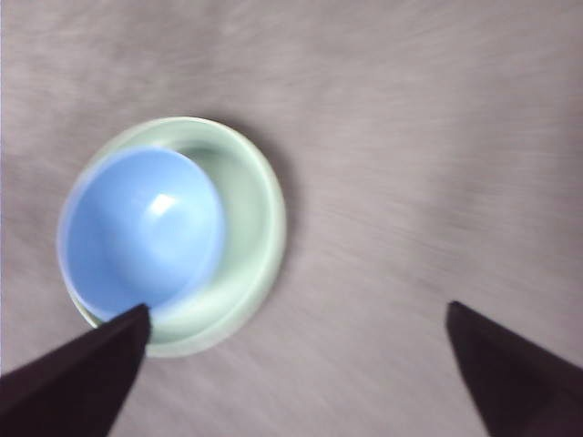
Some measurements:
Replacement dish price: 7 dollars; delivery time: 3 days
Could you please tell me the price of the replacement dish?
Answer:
7 dollars
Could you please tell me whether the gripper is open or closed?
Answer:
The gripper is open.
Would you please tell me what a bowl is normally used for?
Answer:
A bowl is normally used for holding food or liquids.
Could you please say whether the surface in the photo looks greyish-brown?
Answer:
Yes, it does.
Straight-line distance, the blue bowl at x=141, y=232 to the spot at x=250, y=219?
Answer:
It's about 3.8 inches.
